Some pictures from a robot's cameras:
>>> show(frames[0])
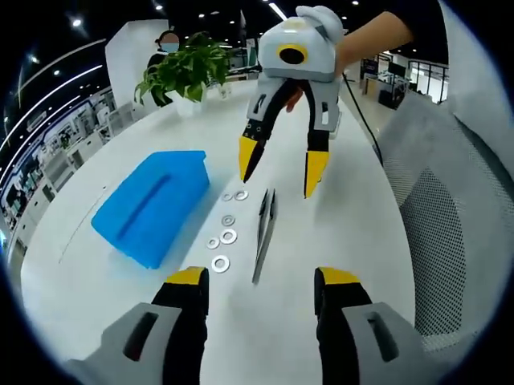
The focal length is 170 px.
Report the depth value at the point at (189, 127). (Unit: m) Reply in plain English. About 0.472 m.
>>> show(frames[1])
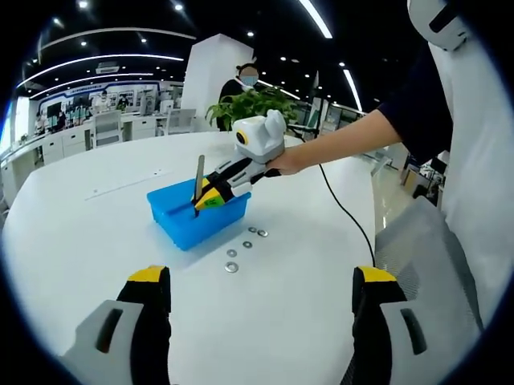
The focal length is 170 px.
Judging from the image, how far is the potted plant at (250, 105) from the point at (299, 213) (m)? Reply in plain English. roughly 0.505 m
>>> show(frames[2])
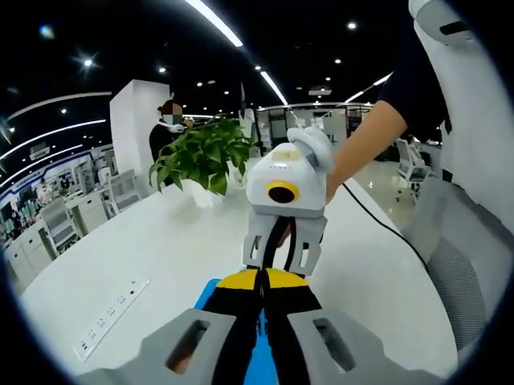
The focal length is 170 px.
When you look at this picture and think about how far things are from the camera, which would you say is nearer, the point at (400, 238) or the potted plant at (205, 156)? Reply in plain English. I'd say the point at (400, 238).
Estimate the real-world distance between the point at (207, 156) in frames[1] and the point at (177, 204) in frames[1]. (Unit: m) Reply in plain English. About 0.397 m apart.
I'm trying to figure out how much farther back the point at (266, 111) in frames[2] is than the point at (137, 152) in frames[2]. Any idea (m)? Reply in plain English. Roughly 2.903 m farther from the camera.
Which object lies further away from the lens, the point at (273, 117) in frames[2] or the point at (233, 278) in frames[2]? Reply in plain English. The point at (273, 117) in frames[2], I'd say.
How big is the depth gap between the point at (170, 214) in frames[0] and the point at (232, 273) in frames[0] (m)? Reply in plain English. By about 0.025 m.
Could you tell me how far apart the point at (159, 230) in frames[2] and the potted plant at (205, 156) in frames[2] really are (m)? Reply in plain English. Roughly 0.299 m in a straight line.
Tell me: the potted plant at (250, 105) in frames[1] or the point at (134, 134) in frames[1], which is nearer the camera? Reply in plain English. The nearer one is the potted plant at (250, 105) in frames[1].
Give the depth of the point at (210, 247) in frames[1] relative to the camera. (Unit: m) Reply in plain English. Roughly 0.254 m.
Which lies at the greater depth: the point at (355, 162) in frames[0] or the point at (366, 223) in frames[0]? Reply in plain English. Looks like the point at (355, 162) in frames[0].
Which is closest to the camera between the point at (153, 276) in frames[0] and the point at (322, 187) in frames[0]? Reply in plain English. That's the point at (153, 276) in frames[0].
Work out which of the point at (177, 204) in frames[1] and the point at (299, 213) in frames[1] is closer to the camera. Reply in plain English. The point at (177, 204) in frames[1] is closest.
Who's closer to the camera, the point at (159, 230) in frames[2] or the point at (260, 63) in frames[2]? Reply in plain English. The point at (159, 230) in frames[2].
